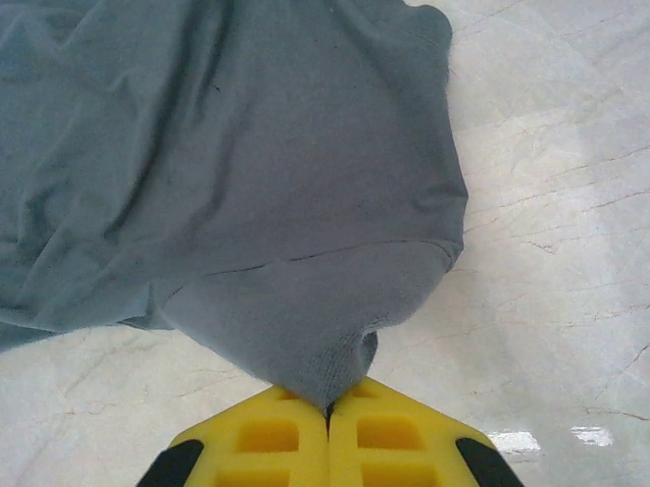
Query: Which one is closer to the lens, point (302, 455) or point (115, 375), in this image?
Result: Point (302, 455), I think.
Query: Which one is closer to the lens, point (34, 239) or point (450, 296), in this image?
Result: Point (450, 296), I think.
Query: Which one is closer to the lens, point (623, 61) or point (61, 194), in this image?
Result: Point (623, 61), I think.
Query: How far is point (61, 194) to point (115, 375)? (in meters)
Result: I get 0.169 m.
Query: the depth at point (633, 344)? (in meters)
Result: 0.239 m from the camera.
